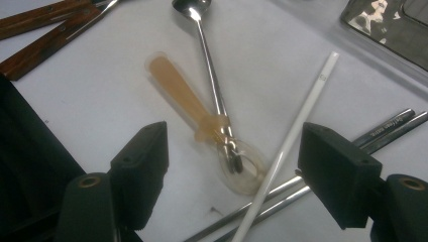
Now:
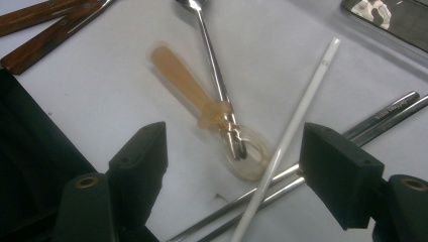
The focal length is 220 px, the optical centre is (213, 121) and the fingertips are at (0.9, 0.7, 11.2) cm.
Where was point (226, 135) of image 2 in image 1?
[222, 148]
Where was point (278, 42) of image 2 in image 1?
[276, 54]
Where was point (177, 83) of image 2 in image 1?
[174, 94]
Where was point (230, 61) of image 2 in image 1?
[228, 72]
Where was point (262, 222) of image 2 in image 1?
[257, 236]
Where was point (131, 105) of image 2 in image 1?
[128, 114]
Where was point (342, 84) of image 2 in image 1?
[340, 99]
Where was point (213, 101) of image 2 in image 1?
[210, 114]
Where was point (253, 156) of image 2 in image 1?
[249, 170]
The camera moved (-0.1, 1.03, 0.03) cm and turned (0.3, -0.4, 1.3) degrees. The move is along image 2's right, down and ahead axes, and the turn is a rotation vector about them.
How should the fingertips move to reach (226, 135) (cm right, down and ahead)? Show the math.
Match in image 1: (222, 148)
Lens distortion: small
Corrected for the turn = (222, 148) rotated by (-0.3, 0.4, -1.3) degrees = (224, 149)
Parallax in y = 149 - 135 = 14 px
Pixels from centre = 149 - 121 = 28 px
Depth = (focal length * move down - pixels from centre * move ahead) / parallax = (220 * 1.03 - 28 * 0.03) / 14 = (226.6 - 0.84) / 14 = 225.76 / 14 = 16.1 cm
Right of the camera = (x - centre x) * depth / focal length = (226 - 213) * 16.1 / 220 = 1.0 cm
Down from the camera = (y - centre y) * depth / focal length = (135 - 121) * 16.1 / 220 = 1.0 cm
From the fingertips = (right, down, depth) - fingertips = (1.0, 1.0, 16.1) - (0.9, 0.7, 11.2) = (0.1, 0.3, 4.9) cm
If I closed now, would that point be between the fingertips? no
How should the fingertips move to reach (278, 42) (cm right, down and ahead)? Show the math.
Match in image 1: (276, 54)
Lens distortion: small
Corrected for the turn = (276, 54) rotated by (-0.3, 0.4, -1.3) degrees = (276, 54)
Parallax in y = 54 - 42 = 12 px
Pixels from centre = 54 - 121 = -67 px
Depth = (focal length * move down - pixels from centre * move ahead) / parallax = (220 * 1.03 - (-67) * 0.03) / 12 = (226.6 - (-2.01)) / 12 = 228.61 / 12 = 19.1 cm
Right of the camera = (x - centre x) * depth / focal length = (278 - 213) * 19.1 / 220 = 5.6 cm
Down from the camera = (y - centre y) * depth / focal length = (42 - 121) * 19.1 / 220 = -6.9 cm
From the fingertips = (right, down, depth) - fingertips = (5.6, -6.9, 19.1) - (0.9, 0.7, 11.2) = (4.7, -7.6, 7.9) cm
If I closed now, would that point be between the fingertips? no
